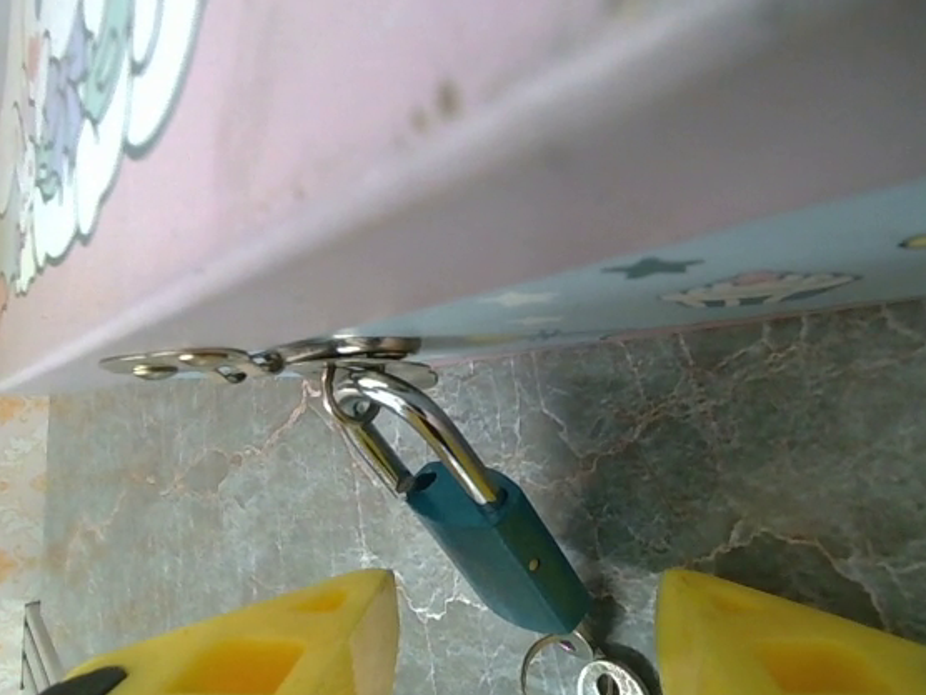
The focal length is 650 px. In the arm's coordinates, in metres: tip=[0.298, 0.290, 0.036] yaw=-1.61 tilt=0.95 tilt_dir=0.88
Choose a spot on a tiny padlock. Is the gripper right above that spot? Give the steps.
Tiny padlock: pixel (480, 517)
Spot straight below the gripper: (558, 591)
Gap right in the image: about -0.005 m
Gap up in the image: about 0.011 m
Image right, in the arm's axes = (cos(yaw), sin(yaw)) = (cos(-1.61), sin(-1.61)) = (-0.039, -0.999)
Image up, in the arm's axes = (-sin(yaw), cos(yaw)) = (0.999, -0.039)
Move = gap right * image right + gap up * image up = -0.005 * (-0.039, -0.999) + 0.011 * (0.999, -0.039) = (0.011, 0.005) m
New position = tip + move = (0.298, 0.290) + (0.011, 0.005) = (0.309, 0.295) m
Length of the move = sqrt(0.011^2 + 0.005^2) = 0.012 m
Lined up (within 0.02 m)? 0.012 < 0.02, so yes
